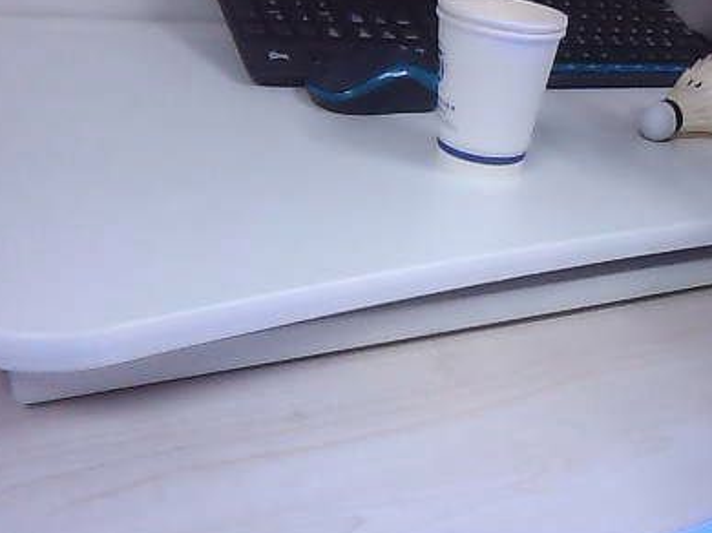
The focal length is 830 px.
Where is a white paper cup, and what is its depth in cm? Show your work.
Pixel: (497, 41)
Endpoints: (441, 68), (543, 91)
Size in the image = sqrt((543 - 441)^2 + (91 - 68)^2) = 105 px
Real size ≈ 6.0 cm
Distance = focal length * real size / size in the image = 830 * 6.0 / 105 = 47.4 cm
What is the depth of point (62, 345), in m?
0.30
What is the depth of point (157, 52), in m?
0.61
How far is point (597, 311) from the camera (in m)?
0.51
